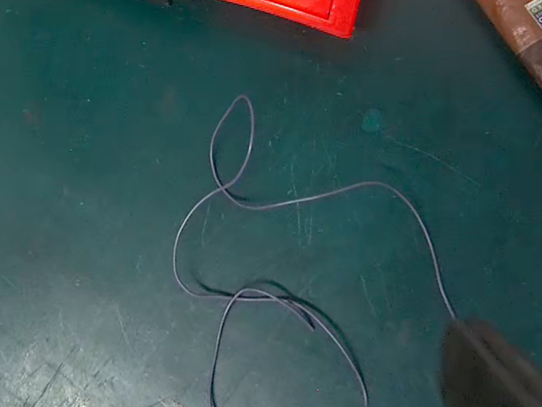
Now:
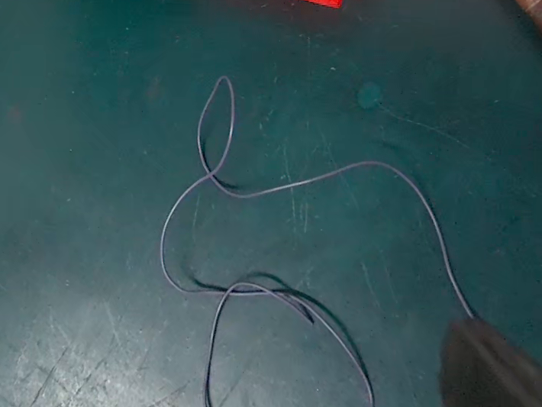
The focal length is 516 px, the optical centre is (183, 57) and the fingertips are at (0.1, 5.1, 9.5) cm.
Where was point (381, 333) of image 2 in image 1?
[376, 340]
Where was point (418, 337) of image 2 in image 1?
[411, 345]
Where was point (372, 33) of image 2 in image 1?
[376, 64]
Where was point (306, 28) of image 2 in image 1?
[315, 55]
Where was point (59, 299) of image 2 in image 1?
[69, 298]
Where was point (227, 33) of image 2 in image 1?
[240, 54]
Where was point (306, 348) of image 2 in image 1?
[306, 352]
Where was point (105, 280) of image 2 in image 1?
[115, 281]
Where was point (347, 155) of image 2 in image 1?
[350, 174]
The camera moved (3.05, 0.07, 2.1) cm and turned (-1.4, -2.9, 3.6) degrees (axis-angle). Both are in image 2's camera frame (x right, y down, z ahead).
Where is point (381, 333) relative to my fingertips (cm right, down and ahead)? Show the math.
Same point in image 1: (376, 340)
Lens distortion: small
With the camera's turn undone = (376, 340) rotated by (1.4, 2.9, -3.6) degrees = (421, 316)
Parallax in x = 421 - 381 = 40 px
Pixels from centre = 421 - 183 = 238 px
Depth = (focal length · move right - pixels from centre · move ahead) / parallax = (516 · 3.05 - 238 · 2.1) / 40 = (1573.8 - 499.8) / 40 = 1074 / 40 = 26.9 cm
Right of the camera ≈ 10.2 cm
Down from the camera ≈ 13.4 cm
Offset = (right, down, depth) - fingertips = (10.2, 13.4, 26.9) - (0.1, 5.1, 9.5) = (10.1, 8.3, 17.4) cm
Between the fingers? no
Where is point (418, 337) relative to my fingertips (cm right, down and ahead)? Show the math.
Same point in image 1: (411, 345)
Lens distortion: small
With the camera's turn undone = (411, 345) rotated by (1.4, 2.9, -3.6) degrees = (457, 320)
Parallax in x = 457 - 418 = 39 px
Pixels from centre = 457 - 183 = 274 px
Depth = (focal length · move right - pixels from centre · move ahead) / parallax = (516 · 3.05 - 274 · 2.1) / 39 = (1573.8 - 575.4) / 39 = 998.4 / 39 = 25.6 cm
Right of the camera ≈ 11.6 cm
Down from the camera ≈ 13.1 cm
Offset = (right, down, depth) - fingertips = (11.6, 13.1, 25.6) - (0.1, 5.1, 9.5) = (11.5, 8.0, 16.1) cm
Between the fingers? no
